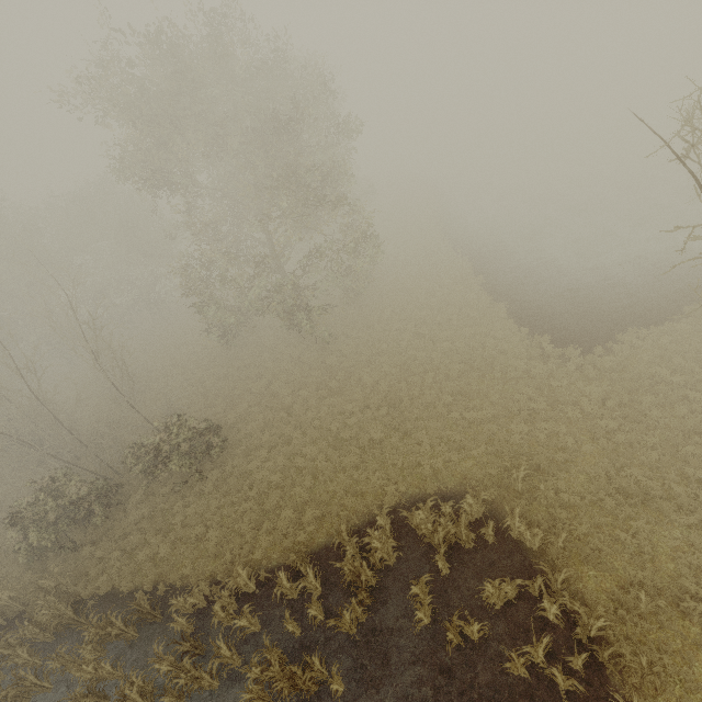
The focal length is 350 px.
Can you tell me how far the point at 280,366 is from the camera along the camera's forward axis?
24.0 metres

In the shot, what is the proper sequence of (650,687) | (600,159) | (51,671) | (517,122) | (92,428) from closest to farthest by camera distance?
(650,687)
(51,671)
(92,428)
(600,159)
(517,122)

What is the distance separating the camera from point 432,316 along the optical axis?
914 inches

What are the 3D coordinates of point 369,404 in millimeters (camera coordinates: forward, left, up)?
(18641, -961, -2825)

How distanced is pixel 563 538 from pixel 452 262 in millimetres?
21641

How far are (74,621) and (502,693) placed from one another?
50.5 feet

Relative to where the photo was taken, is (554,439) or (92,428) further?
(92,428)

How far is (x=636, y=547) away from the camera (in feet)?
34.7

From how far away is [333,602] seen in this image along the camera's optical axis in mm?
11938

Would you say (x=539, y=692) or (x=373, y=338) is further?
(x=373, y=338)

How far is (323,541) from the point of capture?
1371 centimetres

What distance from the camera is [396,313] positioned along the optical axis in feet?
81.8

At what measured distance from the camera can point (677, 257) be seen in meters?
20.9

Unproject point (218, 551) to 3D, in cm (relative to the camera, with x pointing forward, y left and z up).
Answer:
(1449, 546, -827)

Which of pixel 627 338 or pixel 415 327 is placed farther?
pixel 415 327

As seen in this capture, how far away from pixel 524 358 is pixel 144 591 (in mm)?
19831

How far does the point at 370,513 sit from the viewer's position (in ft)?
46.0

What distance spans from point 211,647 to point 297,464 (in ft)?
23.0

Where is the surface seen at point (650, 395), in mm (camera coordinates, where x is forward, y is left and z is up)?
(14312, -12233, -1811)

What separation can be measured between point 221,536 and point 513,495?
11880 millimetres

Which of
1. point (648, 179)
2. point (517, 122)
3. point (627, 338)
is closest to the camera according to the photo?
point (627, 338)

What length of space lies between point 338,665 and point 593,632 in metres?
6.89
